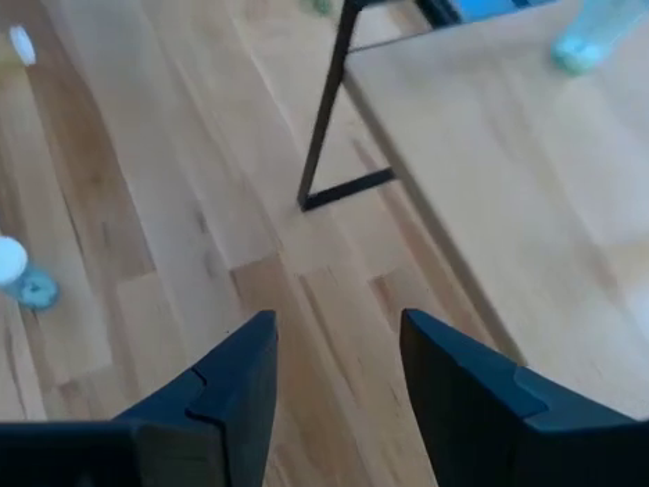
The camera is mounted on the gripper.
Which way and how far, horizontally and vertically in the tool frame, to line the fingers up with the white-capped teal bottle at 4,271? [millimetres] Left: 171 millimetres, down: 38 millimetres.
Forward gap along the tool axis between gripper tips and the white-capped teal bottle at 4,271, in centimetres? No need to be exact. Approximately 12 centimetres.
